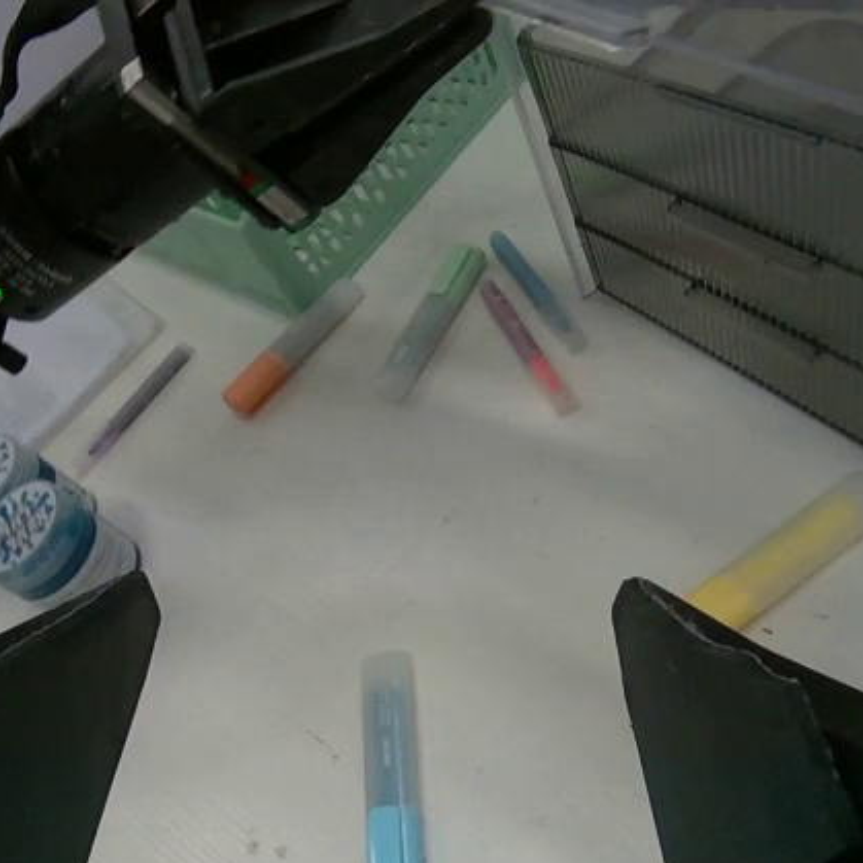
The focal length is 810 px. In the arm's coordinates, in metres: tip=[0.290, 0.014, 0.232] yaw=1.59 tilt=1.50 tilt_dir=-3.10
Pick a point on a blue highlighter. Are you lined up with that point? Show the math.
Blue highlighter: pixel (398, 849)
Going straight down, the gripper lands at: (609, 845)
Error right in the picture ≈ -0.084 m
Error up in the picture ≈ 0.003 m
Picture right, in the arm's axes = (cos(yaw), sin(yaw)) = (cos(1.59), sin(1.59)) = (-0.019, 1.000)
Picture up, in the arm's axes = (-sin(yaw), cos(yaw)) = (-1.000, -0.019)
Move = error right * picture right + error up * picture up = -0.084 * (-0.019, 1.000) + 0.003 * (-1.000, -0.019) = (-0.001, -0.084) m
Goal = tip + move = (0.290, 0.014) + (-0.001, -0.084) = (0.289, -0.070) m
Distance to move = sqrt((-0.001)^2 + (-0.084)^2) = 0.084 m
Lined up (within 0.02 m)? 0.084 >= 0.02, so no
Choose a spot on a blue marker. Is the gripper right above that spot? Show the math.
Blue marker: pixel (557, 318)
Going straight down, the gripper lands at: (609, 845)
Error right in the picture ≈ 0.009 m, ignoring height (the point only appears left of the landing spot because of the viewpoint)
Error up in the picture ≈ 0.287 m
Picture right, in the arm's axes = (cos(yaw), sin(yaw)) = (cos(1.59), sin(1.59)) = (-0.019, 1.000)
Picture up, in the arm's axes = (-sin(yaw), cos(yaw)) = (-1.000, -0.019)
Move = error right * picture right + error up * picture up = 0.009 * (-0.019, 1.000) + 0.287 * (-1.000, -0.019) = (-0.287, 0.004) m
Goal = tip + move = (0.290, 0.014) + (-0.287, 0.004) = (0.003, 0.018) m
Distance to move = sqrt((-0.287)^2 + 0.004^2) = 0.287 m
Lined up (within 0.02 m)? 0.287 >= 0.02, so no
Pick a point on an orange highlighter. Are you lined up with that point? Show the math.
Orange highlighter: pixel (291, 349)
Going straight down, the gripper lands at: (609, 845)
Error right in the picture ≈ -0.164 m
Error up in the picture ≈ 0.317 m
Picture right, in the arm's axes = (cos(yaw), sin(yaw)) = (cos(1.59), sin(1.59)) = (-0.019, 1.000)
Picture up, in the arm's axes = (-sin(yaw), cos(yaw)) = (-1.000, -0.019)
Move = error right * picture right + error up * picture up = -0.164 * (-0.019, 1.000) + 0.317 * (-1.000, -0.019) = (-0.314, -0.170) m
Goal = tip + move = (0.290, 0.014) + (-0.314, -0.170) = (-0.024, -0.156) m
Distance to move = sqrt((-0.314)^2 + (-0.170)^2) = 0.357 m
Lined up (within 0.02 m)? 0.357 >= 0.02, so no
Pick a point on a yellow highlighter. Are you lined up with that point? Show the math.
Yellow highlighter: pixel (855, 505)
Going straight down, the gripper lands at: (609, 845)
Error right in the picture ≈ 0.122 m
Error up in the picture ≈ 0.123 m
Picture right, in the arm's axes = (cos(yaw), sin(yaw)) = (cos(1.59), sin(1.59)) = (-0.019, 1.000)
Picture up, in the arm's axes = (-sin(yaw), cos(yaw)) = (-1.000, -0.019)
Move = error right * picture right + error up * picture up = 0.122 * (-0.019, 1.000) + 0.123 * (-1.000, -0.019) = (-0.125, 0.120) m
Goal = tip + move = (0.290, 0.014) + (-0.125, 0.120) = (0.165, 0.134) m
Distance to move = sqrt((-0.125)^2 + 0.120^2) = 0.173 m
Lined up (within 0.02 m)? 0.173 >= 0.02, so no
